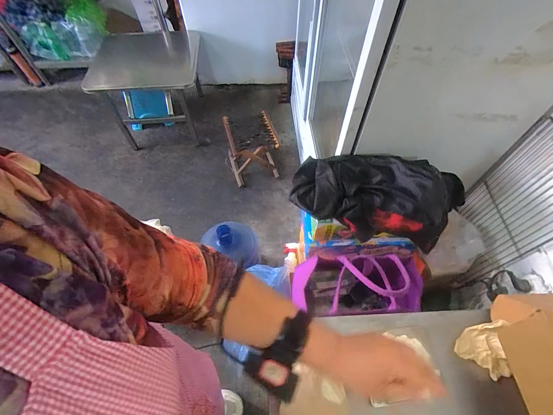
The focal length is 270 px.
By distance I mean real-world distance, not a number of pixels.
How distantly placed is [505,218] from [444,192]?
40.9 cm

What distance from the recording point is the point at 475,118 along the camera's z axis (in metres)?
0.758

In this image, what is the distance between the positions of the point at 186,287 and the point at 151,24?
227.6 centimetres

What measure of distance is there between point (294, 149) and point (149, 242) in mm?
1616

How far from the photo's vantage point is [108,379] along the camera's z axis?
19.7cm

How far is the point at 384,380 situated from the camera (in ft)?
1.030

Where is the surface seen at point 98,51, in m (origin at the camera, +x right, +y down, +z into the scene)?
(-1.243, -1.091, 1.901)

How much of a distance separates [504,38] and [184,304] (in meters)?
0.803

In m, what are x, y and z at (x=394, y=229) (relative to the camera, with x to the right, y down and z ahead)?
(0.306, 0.057, 0.706)

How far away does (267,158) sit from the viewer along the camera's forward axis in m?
1.760

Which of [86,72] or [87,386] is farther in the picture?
[86,72]

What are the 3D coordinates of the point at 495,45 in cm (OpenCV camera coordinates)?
(47.6, -35.2, 59.1)

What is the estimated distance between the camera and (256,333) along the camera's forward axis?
350mm

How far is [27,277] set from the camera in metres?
0.165

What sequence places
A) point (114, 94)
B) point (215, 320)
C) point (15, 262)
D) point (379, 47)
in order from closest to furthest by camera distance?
1. point (15, 262)
2. point (215, 320)
3. point (379, 47)
4. point (114, 94)

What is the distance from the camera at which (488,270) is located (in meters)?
0.953

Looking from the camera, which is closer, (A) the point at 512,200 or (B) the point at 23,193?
(B) the point at 23,193

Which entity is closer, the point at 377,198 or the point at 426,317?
the point at 426,317

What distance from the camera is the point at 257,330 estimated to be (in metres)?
0.348

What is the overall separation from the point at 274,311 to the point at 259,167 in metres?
1.490

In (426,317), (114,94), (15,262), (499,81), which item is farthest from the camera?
(114,94)

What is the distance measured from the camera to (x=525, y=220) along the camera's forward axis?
0.840m

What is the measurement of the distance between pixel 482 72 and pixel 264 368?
784mm
